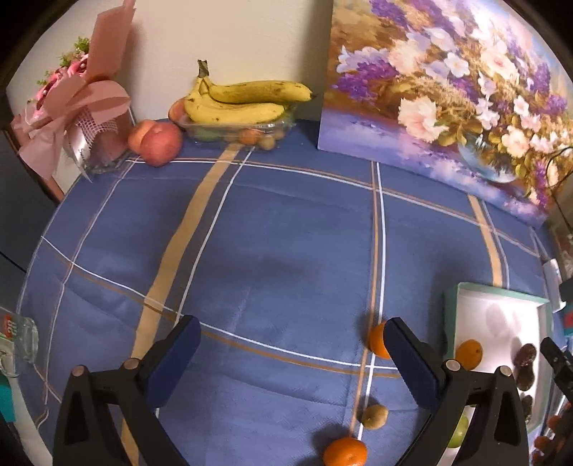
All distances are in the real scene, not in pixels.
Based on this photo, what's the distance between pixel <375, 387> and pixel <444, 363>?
140 millimeters.

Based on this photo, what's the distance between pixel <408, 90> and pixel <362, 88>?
67 millimeters.

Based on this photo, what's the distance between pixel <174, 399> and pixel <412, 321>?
254 millimeters.

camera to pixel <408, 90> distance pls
211 millimeters.

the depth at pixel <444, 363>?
62 millimeters.

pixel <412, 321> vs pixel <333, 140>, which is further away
Pixel <333, 140>.

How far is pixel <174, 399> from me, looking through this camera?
157 millimeters.

